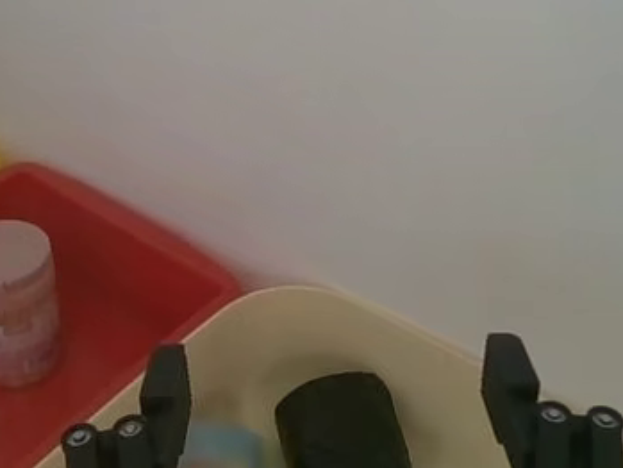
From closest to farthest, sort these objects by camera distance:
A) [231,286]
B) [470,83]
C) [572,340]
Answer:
[470,83] < [572,340] < [231,286]

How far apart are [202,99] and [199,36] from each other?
0.033 metres

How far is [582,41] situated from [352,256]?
0.524 feet

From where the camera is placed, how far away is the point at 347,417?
341mm

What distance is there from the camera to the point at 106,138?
0.402 meters

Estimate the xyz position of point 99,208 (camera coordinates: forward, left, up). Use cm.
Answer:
(40.2, 12.2, 1.5)

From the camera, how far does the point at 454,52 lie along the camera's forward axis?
266mm

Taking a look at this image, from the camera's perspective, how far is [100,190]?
42.3 centimetres

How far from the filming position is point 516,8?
0.244 m

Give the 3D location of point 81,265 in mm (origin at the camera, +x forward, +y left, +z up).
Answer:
(428, 140, -19)

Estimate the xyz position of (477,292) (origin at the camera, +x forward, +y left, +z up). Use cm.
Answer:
(32.2, -7.6, -2.6)

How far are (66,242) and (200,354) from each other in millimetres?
140

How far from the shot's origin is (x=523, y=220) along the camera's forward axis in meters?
0.288

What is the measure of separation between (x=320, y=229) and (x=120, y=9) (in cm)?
14.9

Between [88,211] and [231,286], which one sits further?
[88,211]

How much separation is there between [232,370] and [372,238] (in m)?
0.101

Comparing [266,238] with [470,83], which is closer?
[470,83]

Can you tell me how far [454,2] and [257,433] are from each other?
238mm

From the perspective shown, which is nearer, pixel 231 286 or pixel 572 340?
pixel 572 340

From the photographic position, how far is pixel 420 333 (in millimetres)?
340

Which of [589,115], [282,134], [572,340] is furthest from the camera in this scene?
[282,134]

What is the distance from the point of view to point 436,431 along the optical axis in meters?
0.362

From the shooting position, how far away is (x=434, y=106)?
0.932 ft
